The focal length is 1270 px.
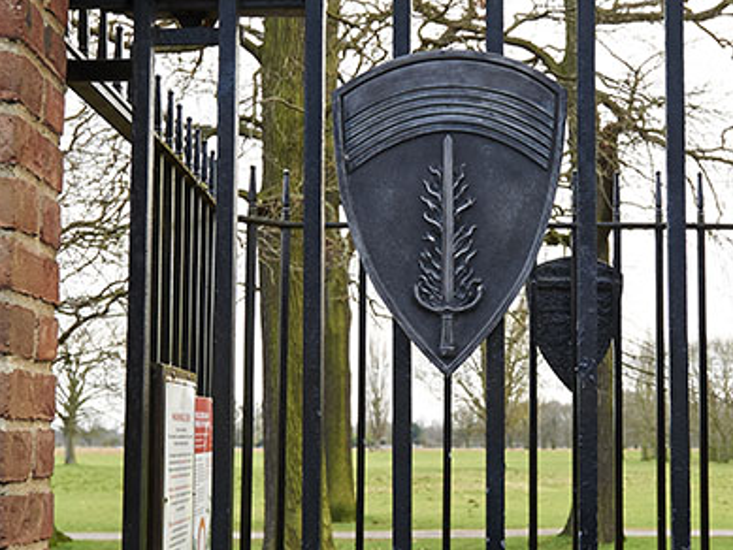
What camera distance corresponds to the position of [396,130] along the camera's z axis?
8.21ft

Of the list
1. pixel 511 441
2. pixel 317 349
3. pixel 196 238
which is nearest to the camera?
pixel 317 349

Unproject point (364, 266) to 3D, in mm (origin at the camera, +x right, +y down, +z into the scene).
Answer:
(-2, -15, 2475)

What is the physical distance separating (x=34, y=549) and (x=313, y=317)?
2.20ft

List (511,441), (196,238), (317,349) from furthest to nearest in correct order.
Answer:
(511,441)
(196,238)
(317,349)

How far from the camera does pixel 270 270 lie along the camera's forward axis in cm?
1044

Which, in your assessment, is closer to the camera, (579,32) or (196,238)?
(579,32)

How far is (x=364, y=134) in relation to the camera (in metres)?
2.52

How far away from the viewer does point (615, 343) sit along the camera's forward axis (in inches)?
159

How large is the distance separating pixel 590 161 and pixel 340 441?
29.9 feet

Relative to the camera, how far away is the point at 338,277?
8.97 meters

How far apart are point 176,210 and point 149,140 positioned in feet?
1.95

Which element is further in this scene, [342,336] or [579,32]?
[342,336]

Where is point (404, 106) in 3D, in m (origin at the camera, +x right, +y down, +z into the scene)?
(0.08, -0.33, 2.50)

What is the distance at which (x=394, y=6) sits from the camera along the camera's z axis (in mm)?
2628

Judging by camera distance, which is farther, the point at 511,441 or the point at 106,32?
the point at 511,441

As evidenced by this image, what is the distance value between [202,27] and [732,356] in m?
9.21

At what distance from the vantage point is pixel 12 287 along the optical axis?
7.41 ft

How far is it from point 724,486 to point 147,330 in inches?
965

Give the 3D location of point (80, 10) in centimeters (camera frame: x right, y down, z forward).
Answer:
(-61, -56, 278)

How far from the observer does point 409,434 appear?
2.36m

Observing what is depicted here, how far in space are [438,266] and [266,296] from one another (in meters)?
8.04

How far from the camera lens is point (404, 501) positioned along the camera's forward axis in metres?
2.41
